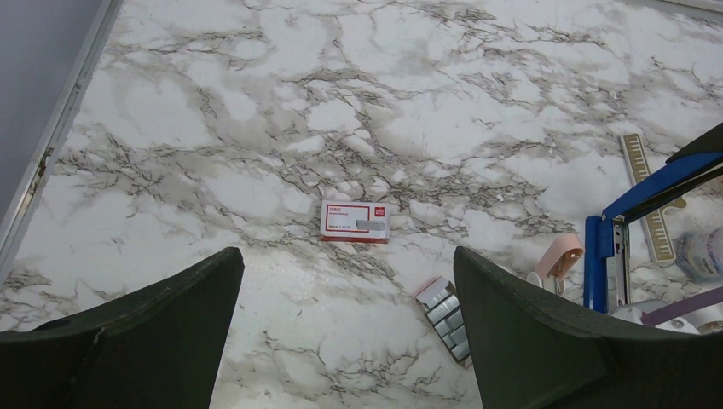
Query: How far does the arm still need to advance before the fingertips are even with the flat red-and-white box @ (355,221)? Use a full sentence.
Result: In the gripper's forward direction, the gap from the tips to the flat red-and-white box @ (355,221) measures 14.3 cm.
